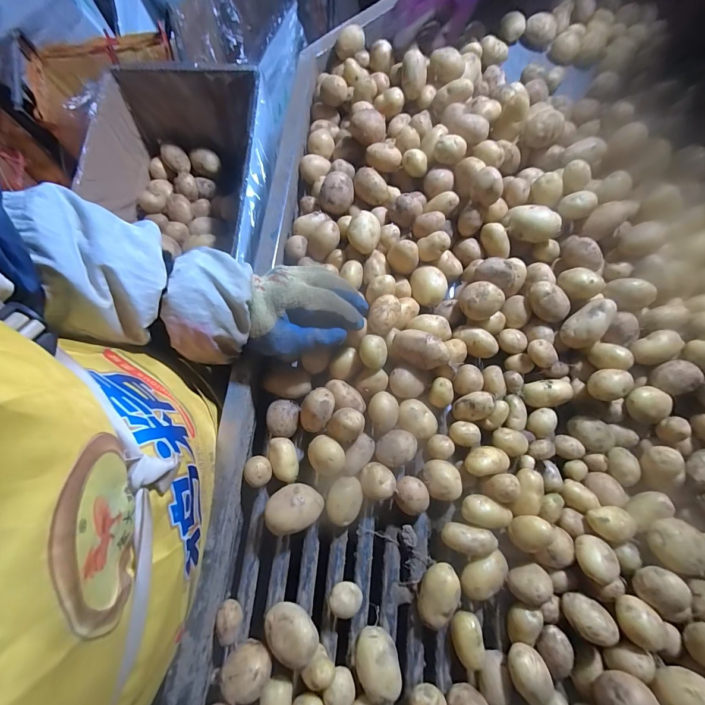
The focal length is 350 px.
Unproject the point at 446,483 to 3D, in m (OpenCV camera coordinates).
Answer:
(0.103, 0.146, 0.383)

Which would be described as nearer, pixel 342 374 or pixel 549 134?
pixel 342 374

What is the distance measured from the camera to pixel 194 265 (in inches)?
12.92

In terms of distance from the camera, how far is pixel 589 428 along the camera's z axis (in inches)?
16.41

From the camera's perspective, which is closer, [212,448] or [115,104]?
[212,448]

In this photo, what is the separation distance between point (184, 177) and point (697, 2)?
936 mm

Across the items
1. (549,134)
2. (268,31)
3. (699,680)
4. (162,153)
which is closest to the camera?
(699,680)

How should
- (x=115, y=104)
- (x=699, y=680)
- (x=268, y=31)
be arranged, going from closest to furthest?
(x=699, y=680), (x=115, y=104), (x=268, y=31)

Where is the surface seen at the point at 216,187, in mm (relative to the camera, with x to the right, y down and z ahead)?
(-267, -320, 687)

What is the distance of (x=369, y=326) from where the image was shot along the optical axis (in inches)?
16.30

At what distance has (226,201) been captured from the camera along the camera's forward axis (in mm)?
673

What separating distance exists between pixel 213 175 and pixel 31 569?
72.7cm

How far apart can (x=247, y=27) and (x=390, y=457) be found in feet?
3.657

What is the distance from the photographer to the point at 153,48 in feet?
2.315

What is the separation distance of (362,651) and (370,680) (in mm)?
22

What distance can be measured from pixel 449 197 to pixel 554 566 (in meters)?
0.454

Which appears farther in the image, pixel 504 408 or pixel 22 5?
pixel 22 5

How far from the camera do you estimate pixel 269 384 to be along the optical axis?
15.99 inches

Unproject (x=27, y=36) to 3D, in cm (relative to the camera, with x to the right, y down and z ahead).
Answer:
(-64.2, -62.0, 69.2)

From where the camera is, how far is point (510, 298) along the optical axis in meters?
0.472

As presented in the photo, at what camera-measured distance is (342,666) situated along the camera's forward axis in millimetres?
338

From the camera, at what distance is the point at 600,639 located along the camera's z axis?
321mm
